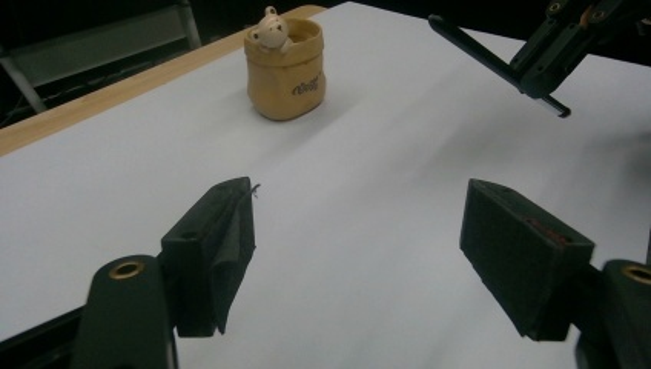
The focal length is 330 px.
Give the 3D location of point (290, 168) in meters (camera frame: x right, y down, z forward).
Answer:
(-0.032, -0.015, 0.303)

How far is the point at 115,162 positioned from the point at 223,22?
1.615 meters

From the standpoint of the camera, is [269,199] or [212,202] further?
[269,199]

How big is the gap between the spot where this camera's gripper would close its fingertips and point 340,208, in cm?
15.6

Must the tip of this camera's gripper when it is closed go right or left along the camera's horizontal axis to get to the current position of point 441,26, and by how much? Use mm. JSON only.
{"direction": "right", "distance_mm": 47}

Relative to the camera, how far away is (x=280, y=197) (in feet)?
0.911

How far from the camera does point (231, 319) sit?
0.205 m

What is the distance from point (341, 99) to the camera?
15.23 inches

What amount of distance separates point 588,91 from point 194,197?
1.493ft

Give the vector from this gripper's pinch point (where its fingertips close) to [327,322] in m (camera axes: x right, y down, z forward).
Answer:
(-0.009, 0.076, 0.090)

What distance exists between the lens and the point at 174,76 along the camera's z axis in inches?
18.70

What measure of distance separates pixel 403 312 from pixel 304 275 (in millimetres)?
68

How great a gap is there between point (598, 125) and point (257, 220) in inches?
14.23

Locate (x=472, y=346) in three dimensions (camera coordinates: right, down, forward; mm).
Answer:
(85, 94, 192)

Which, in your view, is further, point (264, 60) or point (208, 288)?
point (264, 60)

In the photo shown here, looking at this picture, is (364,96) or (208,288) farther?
(364,96)

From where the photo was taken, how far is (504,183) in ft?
0.944

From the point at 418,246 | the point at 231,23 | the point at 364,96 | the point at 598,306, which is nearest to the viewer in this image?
the point at 598,306

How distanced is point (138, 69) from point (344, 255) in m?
1.682

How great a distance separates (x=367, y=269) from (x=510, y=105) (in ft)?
0.902

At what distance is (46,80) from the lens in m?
1.341

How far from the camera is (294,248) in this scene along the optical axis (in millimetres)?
241

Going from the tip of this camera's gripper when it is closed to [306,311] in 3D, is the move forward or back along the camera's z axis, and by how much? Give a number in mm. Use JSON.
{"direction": "forward", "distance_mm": 94}

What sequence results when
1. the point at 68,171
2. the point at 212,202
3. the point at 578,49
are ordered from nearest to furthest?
the point at 212,202, the point at 578,49, the point at 68,171

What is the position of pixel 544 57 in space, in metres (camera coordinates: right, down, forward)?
(0.129, -0.076, 0.196)

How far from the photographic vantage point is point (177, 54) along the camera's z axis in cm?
161.9

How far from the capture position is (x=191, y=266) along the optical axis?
0.224ft
